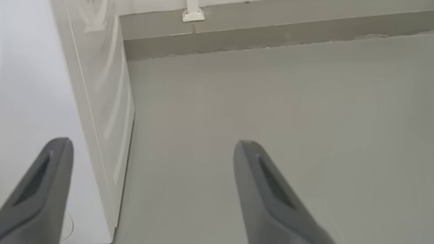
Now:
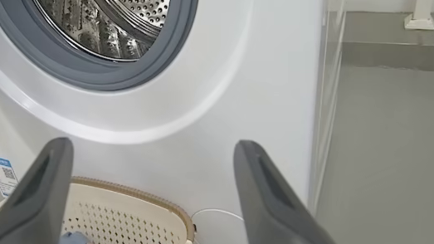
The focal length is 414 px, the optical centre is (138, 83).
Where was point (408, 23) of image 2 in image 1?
[184, 17]
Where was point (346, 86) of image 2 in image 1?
[145, 76]
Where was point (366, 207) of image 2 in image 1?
[160, 171]
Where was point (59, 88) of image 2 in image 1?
out of view
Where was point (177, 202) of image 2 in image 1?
out of view
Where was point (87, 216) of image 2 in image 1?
out of view
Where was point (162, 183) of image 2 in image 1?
out of view
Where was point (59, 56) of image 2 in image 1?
out of view
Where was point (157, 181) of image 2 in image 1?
out of view
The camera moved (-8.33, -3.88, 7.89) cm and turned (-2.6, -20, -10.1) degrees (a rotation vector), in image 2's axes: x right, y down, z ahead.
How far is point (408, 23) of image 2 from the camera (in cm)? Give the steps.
In image 1: (184, 17)
Lens distortion: small
With the camera's turn undone = (184, 17) rotated by (2.6, 20, 10.1) degrees = (358, 13)
Parallax in x = 358 - 408 = -50 px
Pixels from centre = 358 - 138 = 220 px
Depth = (focal length * move right - pixels from centre * move ahead) / parallax = (414 * (-8.33) - 220 * 7.89) / (-50) = (-3448.62 - 1735.8) / (-50) = -5184.42 / (-50) = 103.7 cm
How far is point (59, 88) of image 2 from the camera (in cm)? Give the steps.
In image 1: out of view, so can't triangulate
Depth ≈ 59.4 cm
